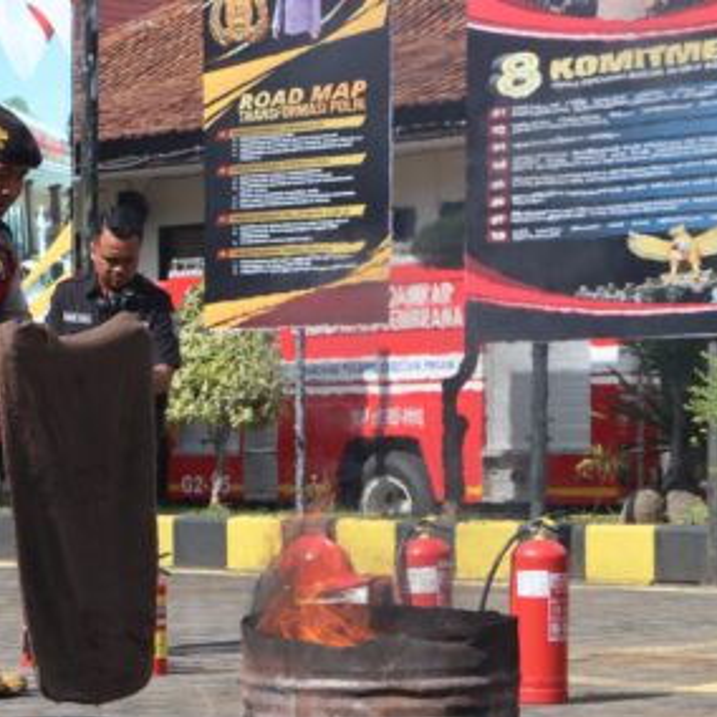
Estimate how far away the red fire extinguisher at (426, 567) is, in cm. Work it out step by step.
Edges: (426, 518), (426, 606)
True size ~ 32.4 cm
Size in pixels = 606 - 518 = 88 px
Focal length ~ 2850 px
Distance = focal length * true size / size in pixels = 2850 * 32.4 / 88 = 1049.3 cm
